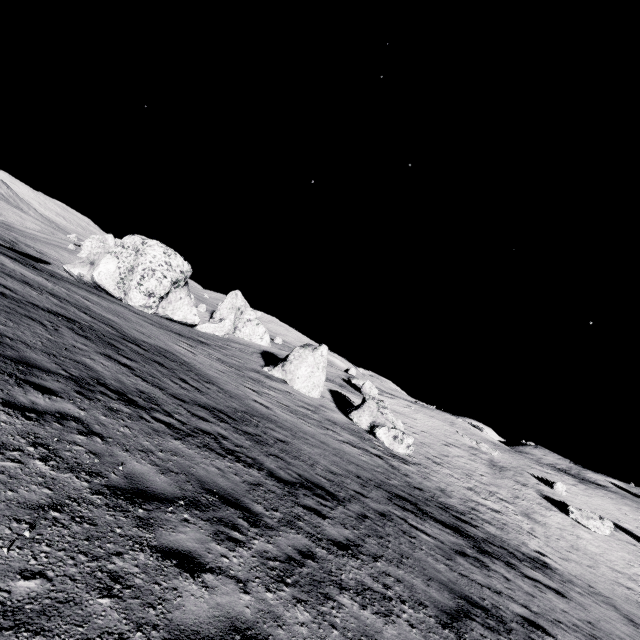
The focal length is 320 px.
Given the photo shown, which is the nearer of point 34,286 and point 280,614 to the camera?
point 280,614

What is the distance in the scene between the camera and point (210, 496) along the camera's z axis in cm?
520

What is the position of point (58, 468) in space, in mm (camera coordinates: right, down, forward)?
(-3130, 1777, 3830)

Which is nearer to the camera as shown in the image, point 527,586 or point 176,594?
point 176,594

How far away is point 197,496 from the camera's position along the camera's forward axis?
4.98 m

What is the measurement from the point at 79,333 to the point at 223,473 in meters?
7.99

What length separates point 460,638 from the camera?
5.30 metres

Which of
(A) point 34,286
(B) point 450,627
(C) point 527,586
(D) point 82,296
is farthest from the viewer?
(D) point 82,296

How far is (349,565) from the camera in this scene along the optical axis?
5602 mm

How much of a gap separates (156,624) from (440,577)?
7.18 m

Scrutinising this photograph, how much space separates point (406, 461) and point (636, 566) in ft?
72.6

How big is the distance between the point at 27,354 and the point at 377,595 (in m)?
8.10

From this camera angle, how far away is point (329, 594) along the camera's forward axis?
4.45 meters

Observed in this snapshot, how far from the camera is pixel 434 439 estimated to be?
3550 centimetres

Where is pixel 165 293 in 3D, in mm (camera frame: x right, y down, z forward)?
(-16446, -2821, 34062)

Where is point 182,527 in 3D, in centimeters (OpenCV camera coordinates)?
(-175, 263, 406)

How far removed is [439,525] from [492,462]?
102 ft

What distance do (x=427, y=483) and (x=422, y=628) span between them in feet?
53.7

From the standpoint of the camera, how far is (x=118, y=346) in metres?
12.0

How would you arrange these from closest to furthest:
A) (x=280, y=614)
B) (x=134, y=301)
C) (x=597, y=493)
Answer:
1. (x=280, y=614)
2. (x=134, y=301)
3. (x=597, y=493)

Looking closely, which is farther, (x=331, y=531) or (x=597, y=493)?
(x=597, y=493)

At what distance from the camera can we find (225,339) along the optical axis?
42.6 meters

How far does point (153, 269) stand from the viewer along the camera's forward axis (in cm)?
3256
